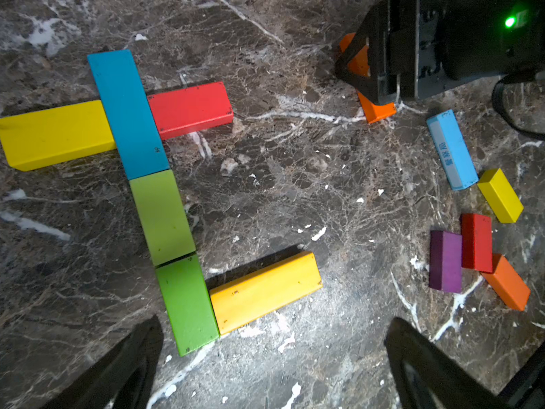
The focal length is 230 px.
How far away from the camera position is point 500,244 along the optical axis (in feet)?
0.980

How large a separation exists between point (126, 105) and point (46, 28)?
3.29 inches

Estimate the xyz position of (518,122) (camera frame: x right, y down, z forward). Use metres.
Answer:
(0.359, -0.113, 0.337)

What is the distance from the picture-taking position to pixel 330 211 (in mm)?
226

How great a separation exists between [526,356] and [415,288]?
0.623 feet

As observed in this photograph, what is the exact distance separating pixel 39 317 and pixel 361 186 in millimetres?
276

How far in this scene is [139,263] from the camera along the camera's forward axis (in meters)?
0.170

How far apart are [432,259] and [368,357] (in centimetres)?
12.1

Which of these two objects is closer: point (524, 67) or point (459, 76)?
point (524, 67)

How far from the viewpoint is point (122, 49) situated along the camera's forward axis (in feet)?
0.588

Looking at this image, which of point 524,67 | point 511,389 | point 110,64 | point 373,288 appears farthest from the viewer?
point 511,389

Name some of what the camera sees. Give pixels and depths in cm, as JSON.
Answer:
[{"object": "yellow crossbar block", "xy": [54, 135], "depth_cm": 14.8}, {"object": "dark green block", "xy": [188, 304], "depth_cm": 16.5}, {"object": "light green block", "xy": [162, 215], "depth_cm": 16.5}, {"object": "blue bar", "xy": [128, 113], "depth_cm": 16.3}, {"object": "orange-yellow bar", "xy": [265, 292], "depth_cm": 18.2}]

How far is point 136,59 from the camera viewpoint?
0.598 feet

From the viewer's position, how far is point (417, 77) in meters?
0.161

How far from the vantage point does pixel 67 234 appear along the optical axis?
0.158 m

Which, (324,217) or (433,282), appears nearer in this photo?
(324,217)

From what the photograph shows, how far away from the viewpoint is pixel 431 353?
73 millimetres

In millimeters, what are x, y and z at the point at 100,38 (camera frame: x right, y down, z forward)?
(-136, -123, 175)
